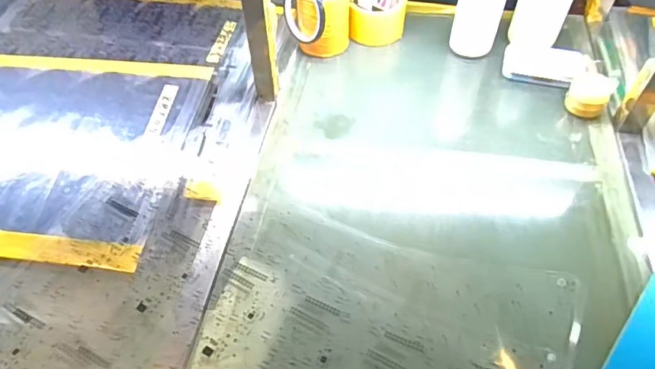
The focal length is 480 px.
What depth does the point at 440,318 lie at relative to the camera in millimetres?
492

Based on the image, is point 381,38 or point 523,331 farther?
point 381,38

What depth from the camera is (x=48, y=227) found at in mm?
566

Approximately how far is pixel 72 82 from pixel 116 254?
1.068 ft

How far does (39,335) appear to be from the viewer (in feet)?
1.579

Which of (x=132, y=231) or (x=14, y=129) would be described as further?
(x=14, y=129)

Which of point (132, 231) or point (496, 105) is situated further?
point (496, 105)

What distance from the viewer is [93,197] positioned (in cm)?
58.6

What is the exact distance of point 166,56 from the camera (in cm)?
75.7

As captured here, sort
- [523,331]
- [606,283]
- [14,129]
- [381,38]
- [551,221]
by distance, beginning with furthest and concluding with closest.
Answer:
[381,38], [14,129], [551,221], [606,283], [523,331]

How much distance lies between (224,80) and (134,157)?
0.610 ft

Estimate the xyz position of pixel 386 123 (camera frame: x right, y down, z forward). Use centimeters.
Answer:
(8.5, -8.9, 69.5)

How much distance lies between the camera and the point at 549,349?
1.412 ft

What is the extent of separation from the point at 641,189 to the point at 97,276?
2.145ft

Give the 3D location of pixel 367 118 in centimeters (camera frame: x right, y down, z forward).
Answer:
(5.7, -9.6, 69.9)

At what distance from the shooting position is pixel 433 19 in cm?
80.9

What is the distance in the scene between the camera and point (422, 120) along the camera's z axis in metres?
0.697

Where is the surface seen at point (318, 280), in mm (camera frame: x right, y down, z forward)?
(-11, 107, 531)

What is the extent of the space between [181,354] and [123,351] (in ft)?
0.197

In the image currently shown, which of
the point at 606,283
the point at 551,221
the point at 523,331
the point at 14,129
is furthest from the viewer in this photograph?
the point at 14,129

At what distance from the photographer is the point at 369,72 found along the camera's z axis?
2.536 ft

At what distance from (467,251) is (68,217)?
0.475 meters

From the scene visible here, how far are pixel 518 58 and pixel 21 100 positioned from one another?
2.457 feet
